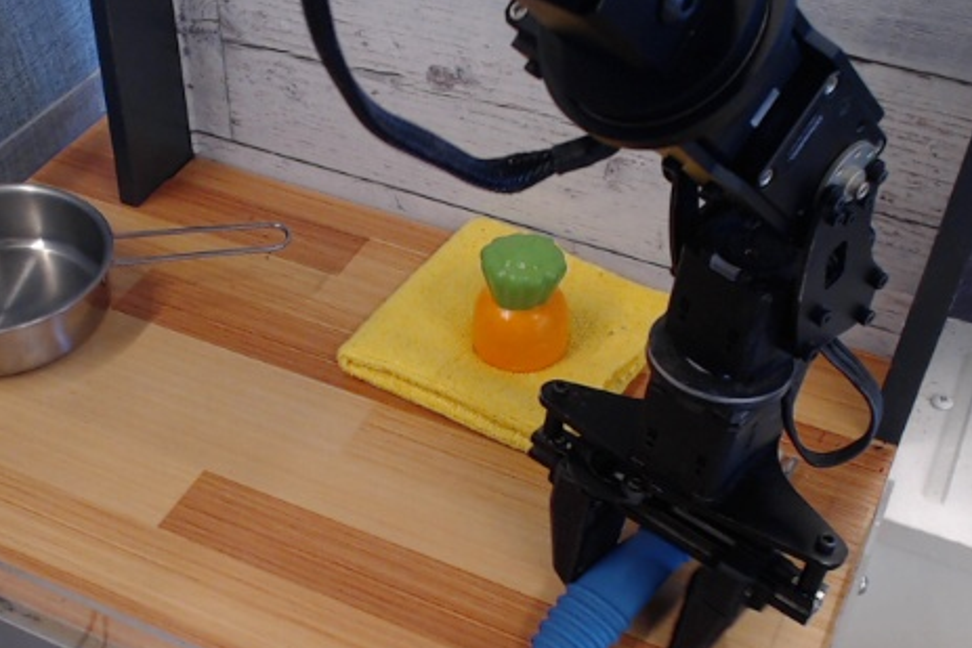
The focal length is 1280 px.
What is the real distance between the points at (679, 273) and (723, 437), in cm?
4.8
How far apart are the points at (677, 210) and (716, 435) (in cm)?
6.4
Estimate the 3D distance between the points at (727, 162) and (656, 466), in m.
0.12
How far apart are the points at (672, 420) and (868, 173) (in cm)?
9.1
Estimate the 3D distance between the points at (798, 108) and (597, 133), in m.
0.05
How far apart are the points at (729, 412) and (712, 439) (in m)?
0.02
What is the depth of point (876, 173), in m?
0.29
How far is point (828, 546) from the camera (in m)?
0.36
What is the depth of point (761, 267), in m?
0.32
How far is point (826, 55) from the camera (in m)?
0.26
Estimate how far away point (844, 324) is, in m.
0.34
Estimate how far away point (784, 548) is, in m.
0.36
